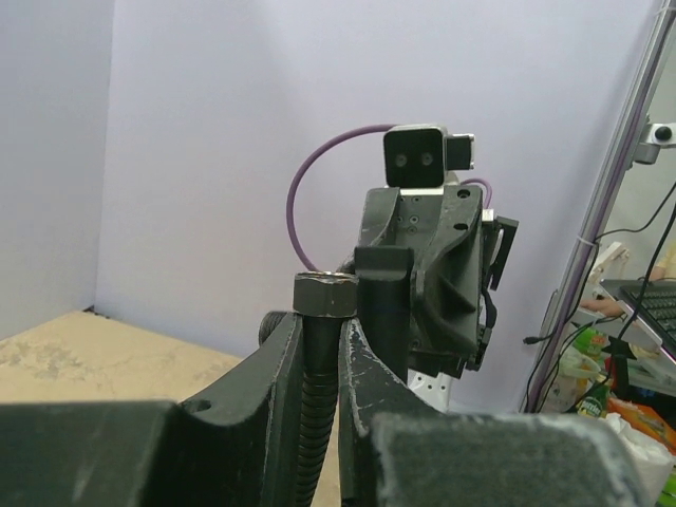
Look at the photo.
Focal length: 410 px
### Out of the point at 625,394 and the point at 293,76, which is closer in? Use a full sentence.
From the camera's viewpoint, the closer of the point at 625,394 and the point at 293,76 is the point at 293,76.

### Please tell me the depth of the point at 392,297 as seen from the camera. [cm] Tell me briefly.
The point at 392,297 is at a depth of 16.0 cm.

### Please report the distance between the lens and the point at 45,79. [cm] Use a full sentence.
The range from the camera to the point at 45,79 is 74.6 cm.

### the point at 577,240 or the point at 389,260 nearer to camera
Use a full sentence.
Comparing the point at 577,240 and the point at 389,260, the smaller distance from the camera belongs to the point at 389,260.

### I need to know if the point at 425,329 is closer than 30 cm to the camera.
Yes

